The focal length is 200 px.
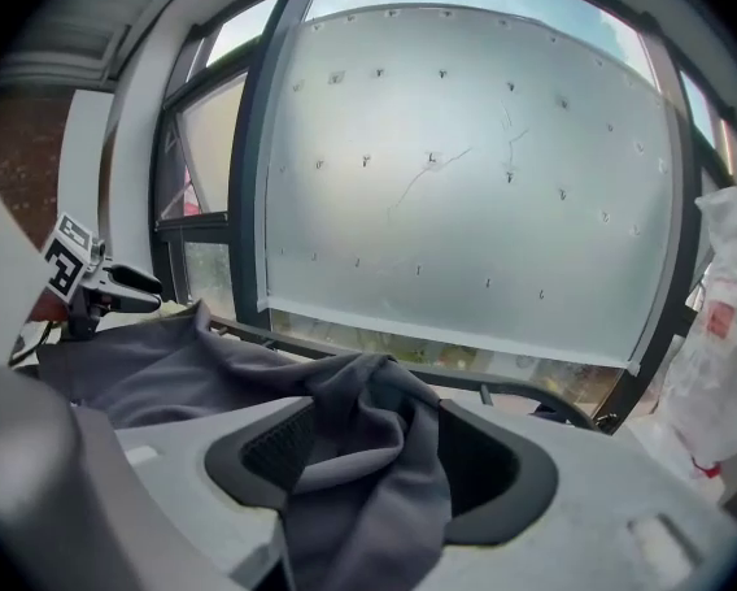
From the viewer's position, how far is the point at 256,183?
59.4 cm

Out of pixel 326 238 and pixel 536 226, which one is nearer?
pixel 536 226

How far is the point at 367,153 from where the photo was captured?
0.508 meters

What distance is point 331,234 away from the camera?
61.5 centimetres

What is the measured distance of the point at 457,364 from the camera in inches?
26.00

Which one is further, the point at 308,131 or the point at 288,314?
the point at 288,314

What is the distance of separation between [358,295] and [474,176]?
19.45 inches

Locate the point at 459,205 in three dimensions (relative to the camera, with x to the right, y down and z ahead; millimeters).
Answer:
(246, -245, 480)

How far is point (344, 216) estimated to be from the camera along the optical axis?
0.585 meters

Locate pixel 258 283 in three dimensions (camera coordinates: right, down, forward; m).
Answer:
(-0.431, -0.048, 0.720)

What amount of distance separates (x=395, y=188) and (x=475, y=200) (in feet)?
0.734

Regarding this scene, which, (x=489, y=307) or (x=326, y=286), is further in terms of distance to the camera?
(x=326, y=286)

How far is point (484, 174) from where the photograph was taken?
1.425ft

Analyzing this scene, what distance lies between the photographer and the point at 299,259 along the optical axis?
0.679 m

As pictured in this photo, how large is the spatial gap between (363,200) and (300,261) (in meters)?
0.306

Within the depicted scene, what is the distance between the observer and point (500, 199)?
0.440m

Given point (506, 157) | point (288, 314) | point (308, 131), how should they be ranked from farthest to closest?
point (288, 314) > point (308, 131) > point (506, 157)

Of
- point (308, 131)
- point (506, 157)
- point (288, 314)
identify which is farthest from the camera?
point (288, 314)

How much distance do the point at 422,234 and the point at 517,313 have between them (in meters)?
0.376

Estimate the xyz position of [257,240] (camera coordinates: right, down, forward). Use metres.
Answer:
(-0.412, -0.205, 0.670)

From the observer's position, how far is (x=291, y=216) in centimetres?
63.9

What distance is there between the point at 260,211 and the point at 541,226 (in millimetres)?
909

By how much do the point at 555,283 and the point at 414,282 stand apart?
0.436 m
